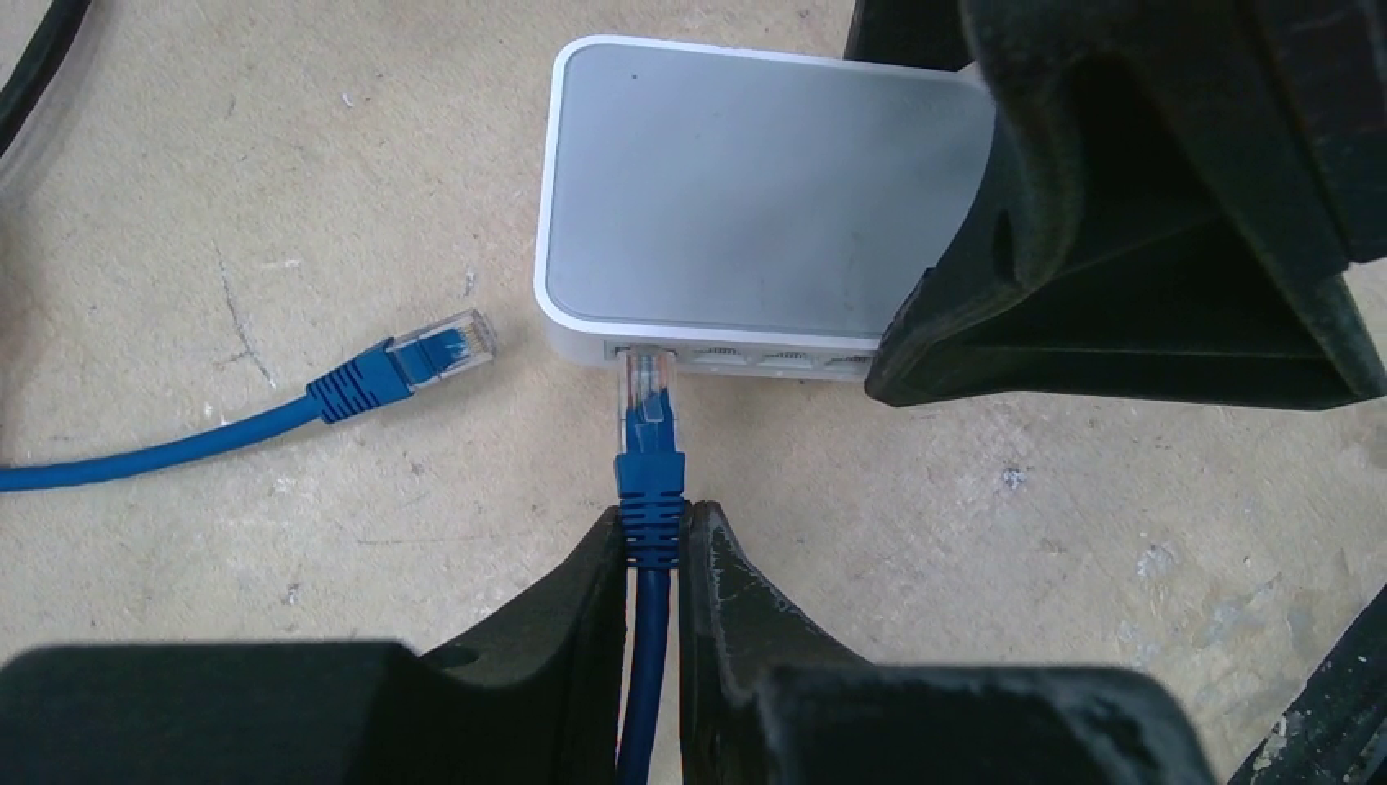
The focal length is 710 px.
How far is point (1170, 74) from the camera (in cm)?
4.1
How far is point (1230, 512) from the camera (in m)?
0.191
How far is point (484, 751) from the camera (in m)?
0.047
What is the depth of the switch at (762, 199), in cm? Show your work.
True size ≈ 7.2 cm
Endpoints: (747, 374), (776, 53)
Size in the image = √((776 − 747)² + (374 − 53)²) = 322 px
Depth = focal length × true size / size in the image = 710 × 7.2 / 322 = 15.9 cm
